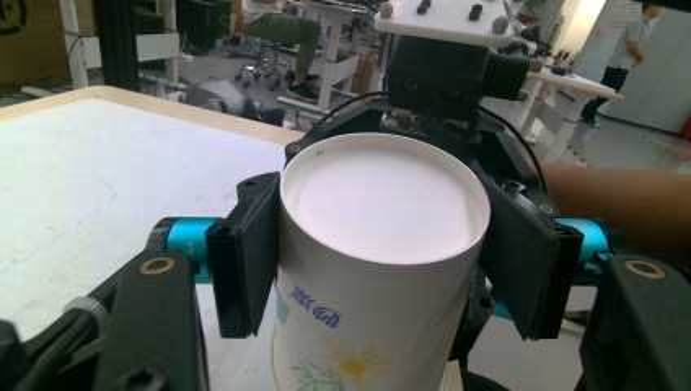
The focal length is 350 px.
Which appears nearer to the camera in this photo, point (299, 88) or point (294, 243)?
point (294, 243)

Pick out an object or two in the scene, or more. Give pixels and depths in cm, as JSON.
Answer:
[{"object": "cup", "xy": [383, 202], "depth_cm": 9.5}]

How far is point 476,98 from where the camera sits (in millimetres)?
150

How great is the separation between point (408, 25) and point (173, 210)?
0.893 ft

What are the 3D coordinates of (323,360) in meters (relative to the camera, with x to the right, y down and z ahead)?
(-0.006, 0.044, 0.093)

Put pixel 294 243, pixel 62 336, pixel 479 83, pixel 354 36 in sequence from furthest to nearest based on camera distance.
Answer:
pixel 354 36 → pixel 479 83 → pixel 294 243 → pixel 62 336

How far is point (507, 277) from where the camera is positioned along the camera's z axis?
88mm

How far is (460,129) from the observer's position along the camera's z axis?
16.6 centimetres

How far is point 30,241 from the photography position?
0.257 metres

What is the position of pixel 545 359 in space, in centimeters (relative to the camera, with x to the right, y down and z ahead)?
(53.8, 44.5, 94.0)

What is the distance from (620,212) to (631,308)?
0.281 meters

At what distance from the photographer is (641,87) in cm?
420.9

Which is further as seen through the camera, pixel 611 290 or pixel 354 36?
pixel 354 36

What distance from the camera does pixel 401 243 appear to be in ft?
0.278

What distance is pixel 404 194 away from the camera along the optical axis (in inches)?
3.88

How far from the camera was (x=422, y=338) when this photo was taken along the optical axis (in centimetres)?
8.9

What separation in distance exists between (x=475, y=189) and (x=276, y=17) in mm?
3045

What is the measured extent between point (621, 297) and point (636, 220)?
285 mm
